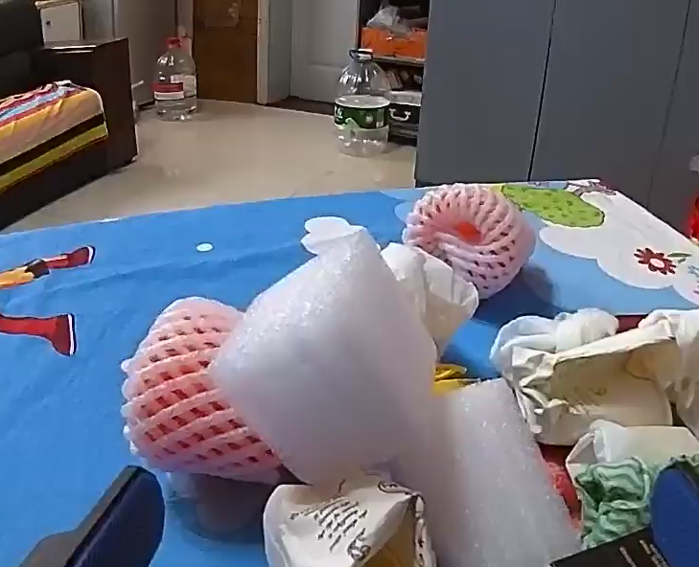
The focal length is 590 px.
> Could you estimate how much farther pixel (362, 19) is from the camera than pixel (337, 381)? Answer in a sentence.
The front-to-back separation from pixel (337, 381) back to pixel (362, 19) is 2.294 metres.
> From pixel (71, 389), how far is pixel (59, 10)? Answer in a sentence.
As the crow flies, pixel (71, 389) to pixel (59, 10) is 3.187 metres.
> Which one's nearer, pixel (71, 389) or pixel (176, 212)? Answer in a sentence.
Weighing pixel (71, 389) against pixel (176, 212) for camera distance, the nearer is pixel (71, 389).
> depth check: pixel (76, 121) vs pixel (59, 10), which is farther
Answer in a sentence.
Out of pixel (76, 121) and pixel (59, 10), the one further from the camera is pixel (59, 10).
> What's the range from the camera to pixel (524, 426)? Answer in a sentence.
In camera coordinates, pixel (524, 426) has a depth of 0.227 metres.
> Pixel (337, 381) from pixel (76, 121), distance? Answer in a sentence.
The estimated distance from pixel (76, 121) to pixel (337, 381) is 2.197 metres.
